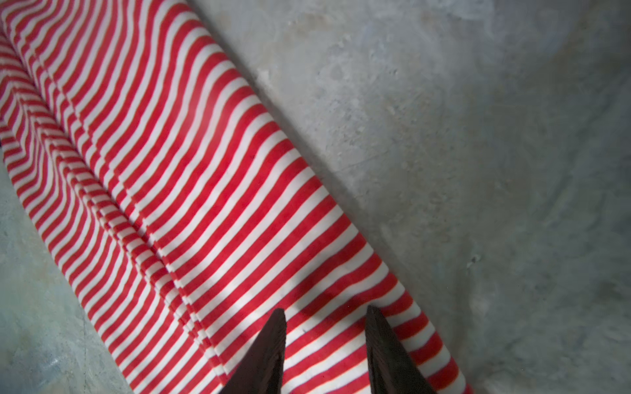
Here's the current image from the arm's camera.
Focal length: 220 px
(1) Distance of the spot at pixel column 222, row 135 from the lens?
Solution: Somewhere near 9.9 centimeters.
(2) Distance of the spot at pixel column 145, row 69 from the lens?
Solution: Somewhere near 11.1 centimeters.
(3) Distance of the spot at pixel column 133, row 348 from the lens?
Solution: Somewhere near 15.2 centimeters.
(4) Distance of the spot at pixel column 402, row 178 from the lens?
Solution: Somewhere near 8.3 centimeters.
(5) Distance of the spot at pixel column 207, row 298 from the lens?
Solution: Somewhere near 11.9 centimeters.
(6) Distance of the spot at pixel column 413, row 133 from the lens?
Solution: Somewhere near 8.0 centimeters.
